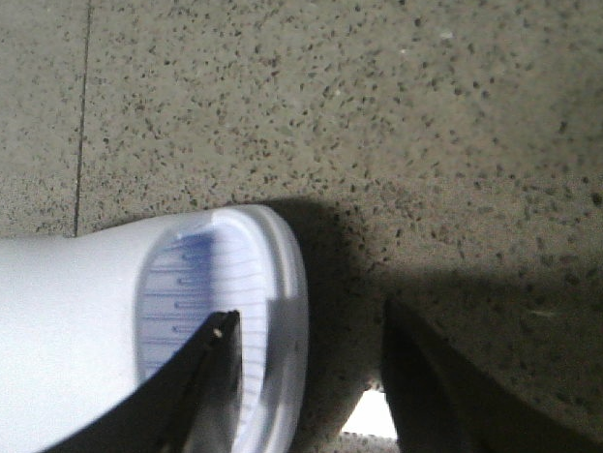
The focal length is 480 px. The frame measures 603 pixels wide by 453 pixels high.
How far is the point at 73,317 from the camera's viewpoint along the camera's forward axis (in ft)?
0.49

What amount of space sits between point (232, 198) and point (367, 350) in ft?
0.26

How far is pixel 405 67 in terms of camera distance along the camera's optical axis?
158 mm

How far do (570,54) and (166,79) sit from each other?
162 millimetres

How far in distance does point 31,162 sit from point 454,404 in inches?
10.47

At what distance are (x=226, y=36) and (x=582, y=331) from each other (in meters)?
0.17

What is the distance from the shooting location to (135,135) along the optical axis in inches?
8.78

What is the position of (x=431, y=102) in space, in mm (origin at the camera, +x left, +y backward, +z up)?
(-41, -151, 40)

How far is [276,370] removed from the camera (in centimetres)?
13.0

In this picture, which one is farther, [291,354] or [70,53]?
[70,53]

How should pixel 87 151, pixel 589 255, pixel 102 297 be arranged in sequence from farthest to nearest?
1. pixel 87 151
2. pixel 102 297
3. pixel 589 255

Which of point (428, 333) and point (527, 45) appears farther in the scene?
point (527, 45)

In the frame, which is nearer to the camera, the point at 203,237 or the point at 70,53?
the point at 203,237

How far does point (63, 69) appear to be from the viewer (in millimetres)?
263

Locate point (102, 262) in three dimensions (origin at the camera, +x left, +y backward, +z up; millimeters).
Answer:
(63, -152, -11)

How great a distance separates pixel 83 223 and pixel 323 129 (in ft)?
0.44

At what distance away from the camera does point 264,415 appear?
13.3 cm

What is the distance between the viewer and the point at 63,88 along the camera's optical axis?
26.0 cm

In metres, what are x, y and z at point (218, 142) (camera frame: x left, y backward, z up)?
(0.034, -0.196, 0.035)

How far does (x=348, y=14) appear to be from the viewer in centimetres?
17.2

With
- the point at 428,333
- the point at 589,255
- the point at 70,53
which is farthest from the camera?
the point at 70,53

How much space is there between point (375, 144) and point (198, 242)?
67 mm

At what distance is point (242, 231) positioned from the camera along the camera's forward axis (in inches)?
5.79
